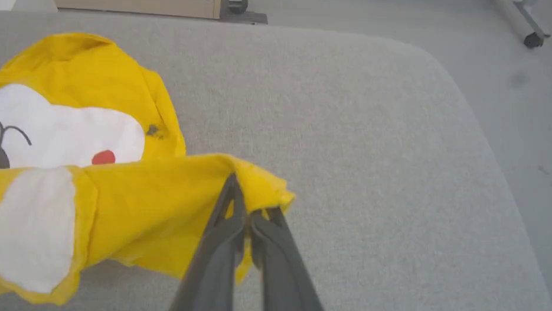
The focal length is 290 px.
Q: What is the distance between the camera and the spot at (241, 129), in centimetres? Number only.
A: 29.8
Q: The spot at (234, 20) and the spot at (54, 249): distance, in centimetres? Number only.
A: 90.8
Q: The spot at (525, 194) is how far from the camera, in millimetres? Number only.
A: 862
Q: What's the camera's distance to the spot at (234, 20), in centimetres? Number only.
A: 89.8
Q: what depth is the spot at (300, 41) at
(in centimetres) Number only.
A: 40.1
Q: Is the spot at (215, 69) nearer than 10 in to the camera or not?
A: nope
